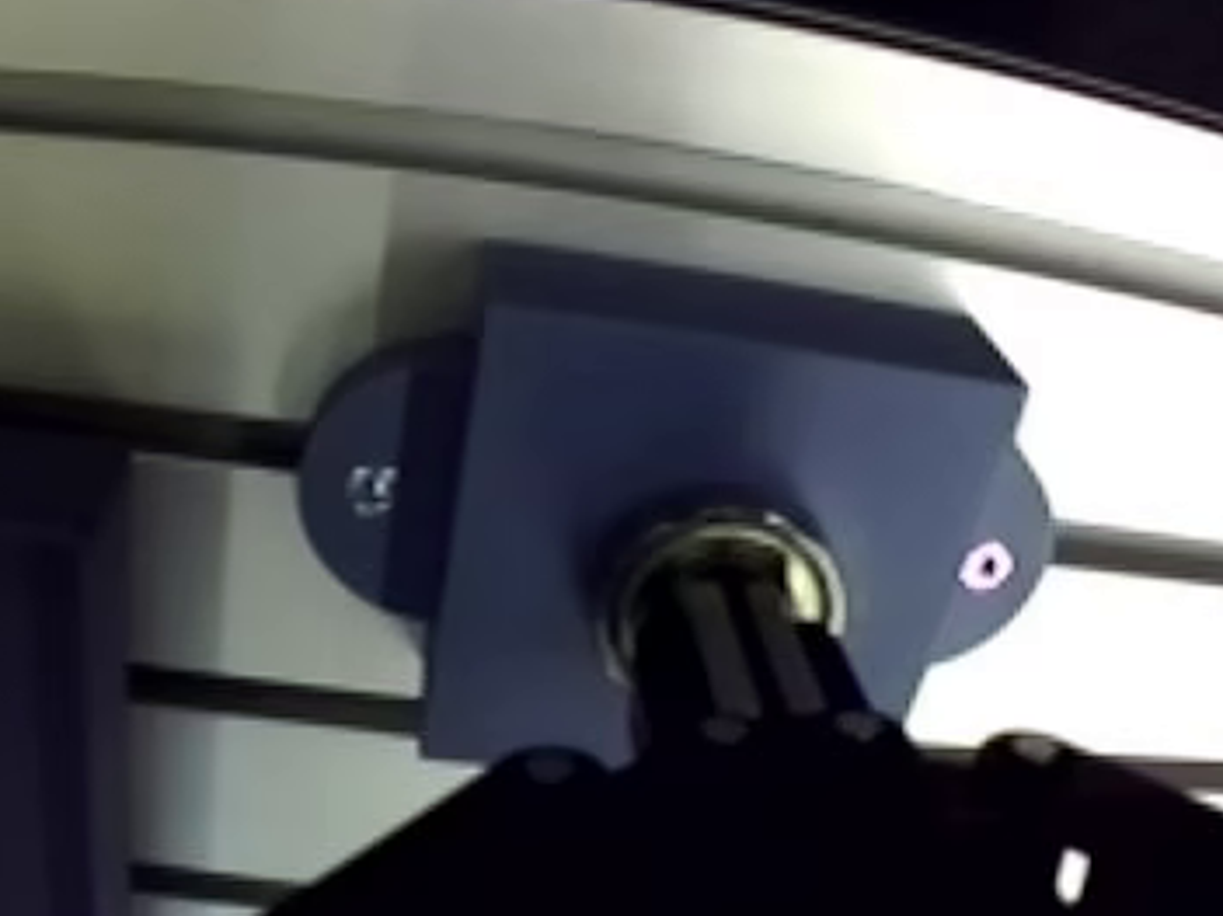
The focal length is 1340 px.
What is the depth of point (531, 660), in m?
0.191
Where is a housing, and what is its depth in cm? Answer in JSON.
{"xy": [573, 412], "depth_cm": 17.2}
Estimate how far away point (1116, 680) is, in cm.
22.9
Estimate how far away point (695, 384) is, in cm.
17.0
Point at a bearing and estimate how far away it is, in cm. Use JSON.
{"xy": [719, 527], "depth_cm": 17.5}
